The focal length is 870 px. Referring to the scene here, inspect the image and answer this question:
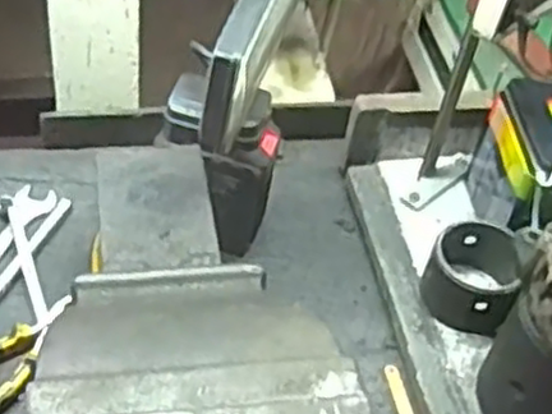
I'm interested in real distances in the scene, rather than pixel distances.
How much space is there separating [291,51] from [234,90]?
0.62 meters

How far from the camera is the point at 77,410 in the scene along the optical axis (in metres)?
0.49

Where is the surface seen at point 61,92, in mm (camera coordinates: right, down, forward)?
(-280, -150, 1122)

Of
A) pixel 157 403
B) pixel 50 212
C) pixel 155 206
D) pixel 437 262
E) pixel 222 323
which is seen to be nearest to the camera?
pixel 157 403

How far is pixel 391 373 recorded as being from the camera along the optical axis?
0.87m

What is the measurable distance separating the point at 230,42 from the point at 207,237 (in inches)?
6.63

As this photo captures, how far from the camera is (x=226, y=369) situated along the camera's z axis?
524mm

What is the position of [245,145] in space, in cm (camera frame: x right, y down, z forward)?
(-2.9, -5.9, 83.2)

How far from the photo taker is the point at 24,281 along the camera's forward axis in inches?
34.69

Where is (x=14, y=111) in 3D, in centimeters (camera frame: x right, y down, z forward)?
(-43.5, -16.0, 141.9)

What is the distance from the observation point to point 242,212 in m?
0.90

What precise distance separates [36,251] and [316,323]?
0.45 meters

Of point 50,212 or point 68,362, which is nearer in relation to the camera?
point 68,362

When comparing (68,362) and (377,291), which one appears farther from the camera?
(377,291)

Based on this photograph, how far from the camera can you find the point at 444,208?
0.97m

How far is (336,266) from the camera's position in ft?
3.15

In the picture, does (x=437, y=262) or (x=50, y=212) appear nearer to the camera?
(x=437, y=262)

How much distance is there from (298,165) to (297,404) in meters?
0.59

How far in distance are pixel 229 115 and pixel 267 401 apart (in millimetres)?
289

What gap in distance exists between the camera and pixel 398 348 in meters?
0.88

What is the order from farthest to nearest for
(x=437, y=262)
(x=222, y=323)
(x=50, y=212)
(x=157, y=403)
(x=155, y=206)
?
1. (x=50, y=212)
2. (x=437, y=262)
3. (x=155, y=206)
4. (x=222, y=323)
5. (x=157, y=403)

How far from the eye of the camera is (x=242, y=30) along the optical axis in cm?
70.6

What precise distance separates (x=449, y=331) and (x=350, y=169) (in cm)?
23.9
